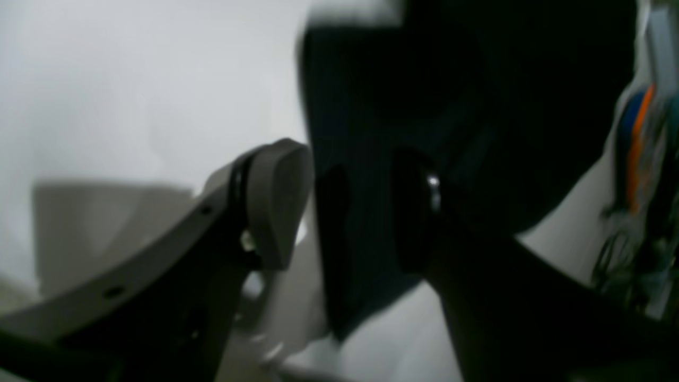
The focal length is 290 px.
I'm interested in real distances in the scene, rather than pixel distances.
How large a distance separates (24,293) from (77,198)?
3.4 centimetres

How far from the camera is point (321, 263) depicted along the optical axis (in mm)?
151

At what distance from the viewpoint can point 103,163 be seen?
0.095 m

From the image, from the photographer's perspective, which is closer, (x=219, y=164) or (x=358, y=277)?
(x=219, y=164)

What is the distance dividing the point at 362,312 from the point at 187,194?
11.9 cm

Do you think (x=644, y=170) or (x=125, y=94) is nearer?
(x=125, y=94)

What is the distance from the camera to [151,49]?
95mm

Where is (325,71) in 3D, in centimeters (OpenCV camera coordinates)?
(-0.7, -5.4, 13.1)

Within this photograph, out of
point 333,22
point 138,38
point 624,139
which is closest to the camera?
point 138,38

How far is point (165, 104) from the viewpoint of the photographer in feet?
0.330

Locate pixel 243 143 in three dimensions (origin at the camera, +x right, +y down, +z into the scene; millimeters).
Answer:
(-39, -20, 119)

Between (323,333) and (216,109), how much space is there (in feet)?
0.418

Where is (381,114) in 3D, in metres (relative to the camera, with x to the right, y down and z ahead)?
(0.021, -0.040, 0.151)

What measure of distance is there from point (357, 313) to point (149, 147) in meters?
0.136

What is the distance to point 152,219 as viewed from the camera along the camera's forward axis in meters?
0.107

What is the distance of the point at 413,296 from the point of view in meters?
0.197

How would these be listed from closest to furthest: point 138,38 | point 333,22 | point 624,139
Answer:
point 138,38
point 333,22
point 624,139

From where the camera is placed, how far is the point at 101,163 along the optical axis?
0.311ft

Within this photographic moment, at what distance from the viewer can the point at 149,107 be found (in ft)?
0.322

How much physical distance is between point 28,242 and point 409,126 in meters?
0.162

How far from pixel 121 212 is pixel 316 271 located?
3.48 inches

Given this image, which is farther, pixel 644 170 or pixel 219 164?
pixel 644 170

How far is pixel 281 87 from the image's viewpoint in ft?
0.399
